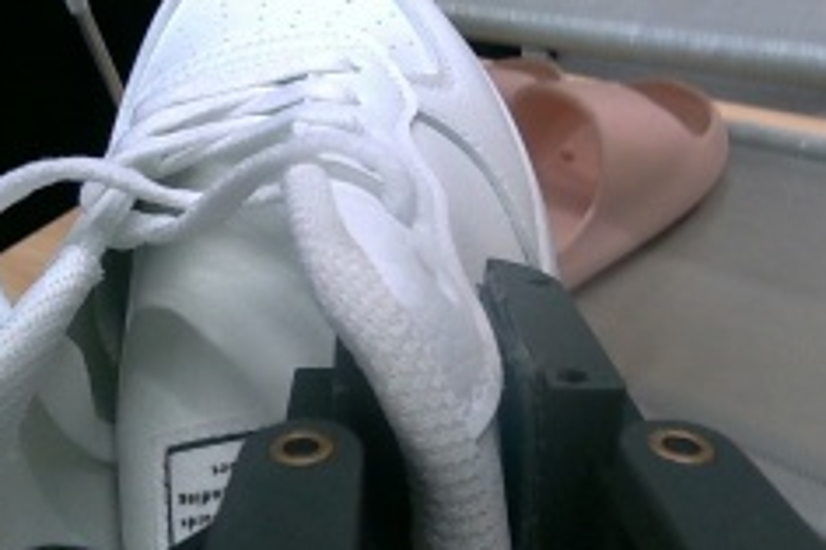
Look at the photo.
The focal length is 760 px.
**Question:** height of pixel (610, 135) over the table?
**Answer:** approximately 66 millimeters

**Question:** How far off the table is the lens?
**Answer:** approximately 286 millimeters

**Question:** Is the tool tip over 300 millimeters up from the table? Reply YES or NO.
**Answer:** NO

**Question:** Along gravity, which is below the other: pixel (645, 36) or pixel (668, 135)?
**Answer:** pixel (668, 135)

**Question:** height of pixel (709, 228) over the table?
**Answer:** approximately 0 millimeters

